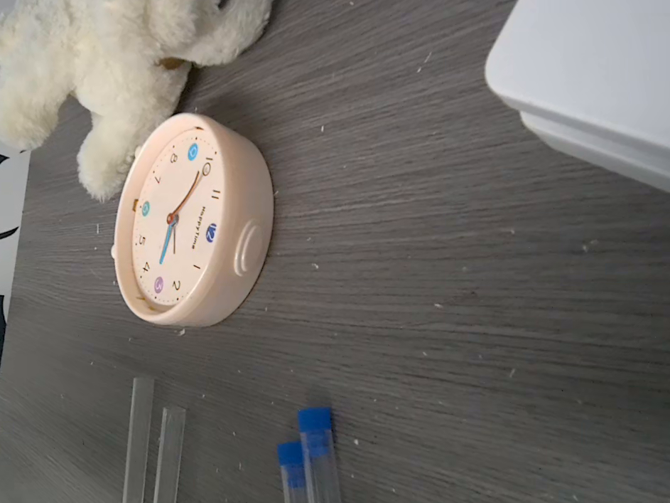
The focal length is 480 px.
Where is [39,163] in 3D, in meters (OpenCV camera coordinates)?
(-0.376, -0.104, 0.551)

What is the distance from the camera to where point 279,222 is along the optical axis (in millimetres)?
270

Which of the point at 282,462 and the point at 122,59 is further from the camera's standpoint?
the point at 122,59

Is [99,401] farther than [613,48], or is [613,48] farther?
[99,401]

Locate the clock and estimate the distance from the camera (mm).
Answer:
(195,222), 268 mm

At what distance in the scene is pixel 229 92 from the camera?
0.317 meters

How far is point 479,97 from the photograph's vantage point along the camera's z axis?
212 mm

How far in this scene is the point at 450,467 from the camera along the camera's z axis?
0.637ft

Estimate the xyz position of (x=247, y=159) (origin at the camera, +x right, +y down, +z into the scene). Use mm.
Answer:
(-51, -47, 266)

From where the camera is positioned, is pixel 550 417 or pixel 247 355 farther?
pixel 247 355

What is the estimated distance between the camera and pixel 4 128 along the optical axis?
30.3cm

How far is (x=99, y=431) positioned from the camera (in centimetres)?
35.6

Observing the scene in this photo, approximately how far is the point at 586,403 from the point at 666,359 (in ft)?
0.081

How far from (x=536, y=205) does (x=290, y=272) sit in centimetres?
12.0

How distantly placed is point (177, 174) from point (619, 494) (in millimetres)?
253

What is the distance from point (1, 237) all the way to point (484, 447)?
0.661 metres

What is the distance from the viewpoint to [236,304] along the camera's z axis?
0.893ft

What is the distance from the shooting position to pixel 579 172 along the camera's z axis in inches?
7.37
